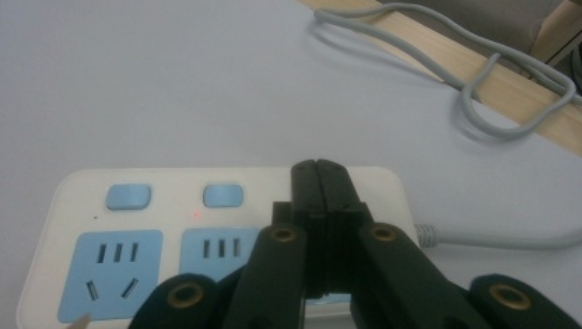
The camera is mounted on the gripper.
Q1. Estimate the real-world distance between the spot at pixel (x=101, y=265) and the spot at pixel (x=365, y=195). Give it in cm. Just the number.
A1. 12.3

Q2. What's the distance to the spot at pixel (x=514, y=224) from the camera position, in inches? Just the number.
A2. 7.7

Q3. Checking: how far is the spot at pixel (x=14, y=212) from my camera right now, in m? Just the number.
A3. 0.156

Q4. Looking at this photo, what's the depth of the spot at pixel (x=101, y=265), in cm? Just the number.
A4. 12.2

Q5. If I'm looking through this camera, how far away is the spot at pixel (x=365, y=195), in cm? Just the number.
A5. 15.6

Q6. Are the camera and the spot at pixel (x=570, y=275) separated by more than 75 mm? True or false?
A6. true

